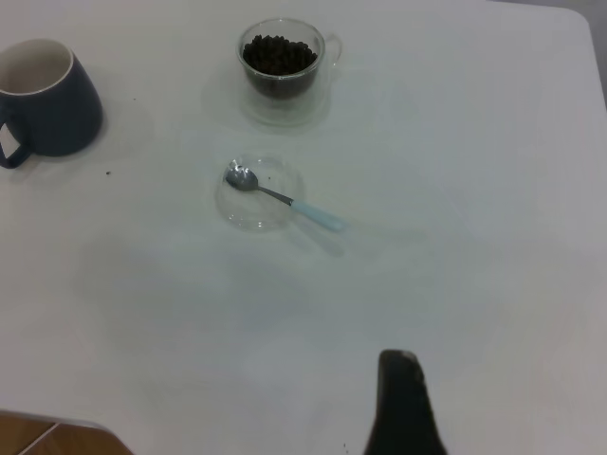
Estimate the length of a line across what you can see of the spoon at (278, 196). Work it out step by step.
True size ~ 13.2 cm
Edges: (226, 170), (343, 229)
Apparent size = sqrt((343 - 226)**2 + (229 - 170)**2) = 131 px
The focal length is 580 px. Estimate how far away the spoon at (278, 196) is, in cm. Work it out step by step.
Distance = focal length * true size / apparent size = 580 * 13.2 / 131 = 58.4 cm
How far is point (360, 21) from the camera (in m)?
0.701
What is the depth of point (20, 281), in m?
0.515
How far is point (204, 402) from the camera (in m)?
0.460
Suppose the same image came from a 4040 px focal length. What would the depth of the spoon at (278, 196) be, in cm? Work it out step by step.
Distance = focal length * true size / apparent size = 4040 * 13.2 / 131 = 407.1 cm
